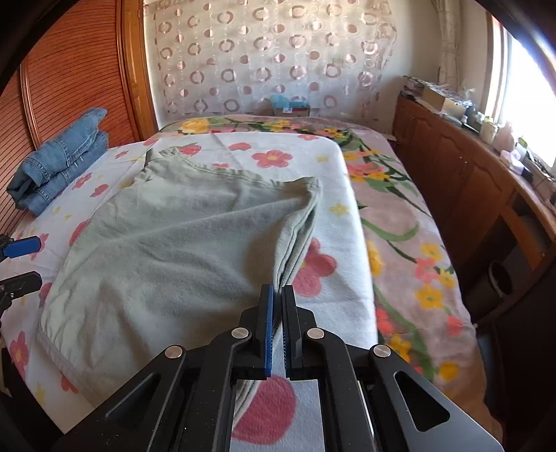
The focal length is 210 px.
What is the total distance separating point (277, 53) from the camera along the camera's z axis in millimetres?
1400

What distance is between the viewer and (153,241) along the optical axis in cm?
14.2

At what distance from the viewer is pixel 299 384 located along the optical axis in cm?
9.1

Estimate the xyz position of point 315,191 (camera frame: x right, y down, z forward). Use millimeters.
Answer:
(35, -42, 178)

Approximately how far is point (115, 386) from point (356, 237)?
0.617 feet

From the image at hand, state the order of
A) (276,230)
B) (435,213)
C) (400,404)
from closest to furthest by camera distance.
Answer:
(400,404)
(276,230)
(435,213)

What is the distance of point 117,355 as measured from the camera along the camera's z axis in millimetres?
88

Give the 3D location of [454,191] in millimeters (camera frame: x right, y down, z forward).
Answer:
(1063, -292, 930)

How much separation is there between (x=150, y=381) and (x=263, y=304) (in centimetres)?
5.9

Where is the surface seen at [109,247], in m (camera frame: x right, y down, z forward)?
(-0.128, 0.005, 0.135)

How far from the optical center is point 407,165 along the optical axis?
4.859 feet

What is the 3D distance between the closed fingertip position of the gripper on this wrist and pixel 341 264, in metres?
0.05

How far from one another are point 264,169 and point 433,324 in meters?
0.41

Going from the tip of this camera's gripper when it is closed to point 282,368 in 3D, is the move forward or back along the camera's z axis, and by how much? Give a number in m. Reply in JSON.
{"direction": "back", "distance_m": 0.032}

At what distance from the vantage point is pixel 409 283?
0.39 metres

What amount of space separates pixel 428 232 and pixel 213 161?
0.57m

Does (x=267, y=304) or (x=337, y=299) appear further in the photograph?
(x=337, y=299)

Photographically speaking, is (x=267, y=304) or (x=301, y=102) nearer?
(x=267, y=304)

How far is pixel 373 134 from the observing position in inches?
47.53

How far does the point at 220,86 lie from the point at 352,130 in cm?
136.5

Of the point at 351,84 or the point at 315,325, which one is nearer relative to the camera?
the point at 315,325

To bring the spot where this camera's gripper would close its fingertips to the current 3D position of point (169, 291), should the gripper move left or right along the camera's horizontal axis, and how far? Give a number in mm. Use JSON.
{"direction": "left", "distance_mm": 64}

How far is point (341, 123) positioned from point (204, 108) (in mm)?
1412

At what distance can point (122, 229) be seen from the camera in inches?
5.84

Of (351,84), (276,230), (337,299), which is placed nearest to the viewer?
(337,299)

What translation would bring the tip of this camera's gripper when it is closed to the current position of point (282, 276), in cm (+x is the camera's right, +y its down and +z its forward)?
(0.4, -1.6, -0.4)

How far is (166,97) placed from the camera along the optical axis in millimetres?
1748
